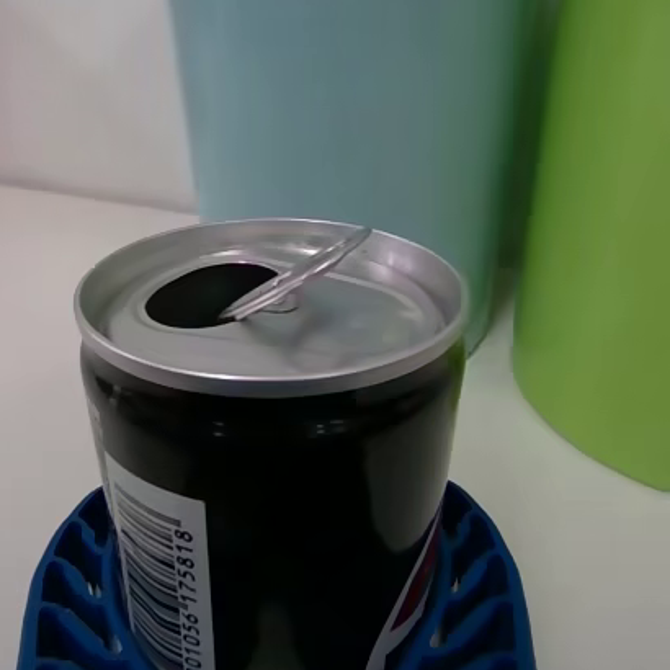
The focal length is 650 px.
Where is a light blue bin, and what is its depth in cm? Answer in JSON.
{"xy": [375, 26], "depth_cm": 21.1}
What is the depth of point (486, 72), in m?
0.23
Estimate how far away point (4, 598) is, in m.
0.22
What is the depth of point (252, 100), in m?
0.24
